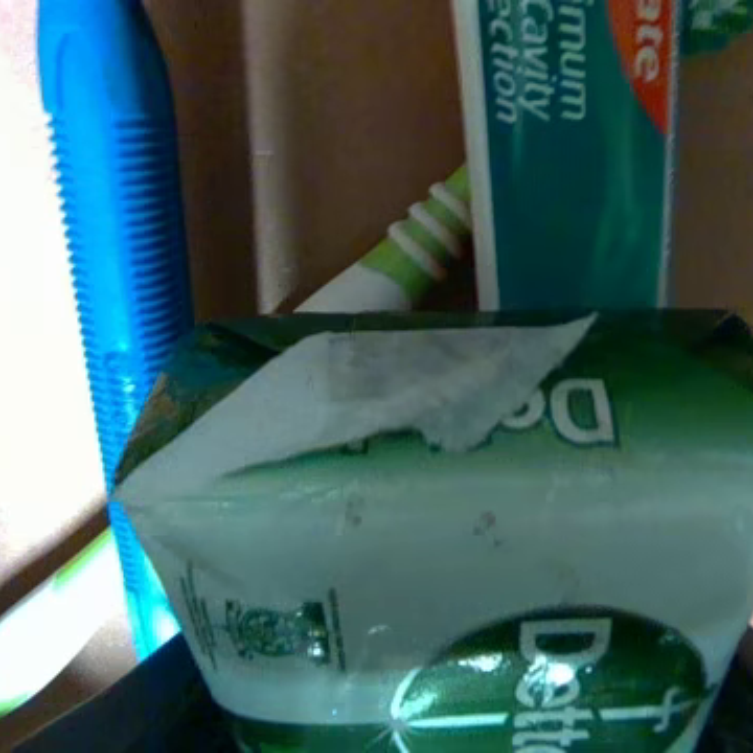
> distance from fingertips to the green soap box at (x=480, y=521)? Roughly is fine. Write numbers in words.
Forty-six millimetres
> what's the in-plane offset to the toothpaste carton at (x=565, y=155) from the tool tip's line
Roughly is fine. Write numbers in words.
Right: nine millimetres and up: sixty-three millimetres
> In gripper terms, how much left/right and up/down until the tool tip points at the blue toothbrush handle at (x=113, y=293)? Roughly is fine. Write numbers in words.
Left: forty millimetres and up: forty-eight millimetres
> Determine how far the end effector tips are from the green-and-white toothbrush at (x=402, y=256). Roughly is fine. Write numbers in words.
Fifty-one millimetres
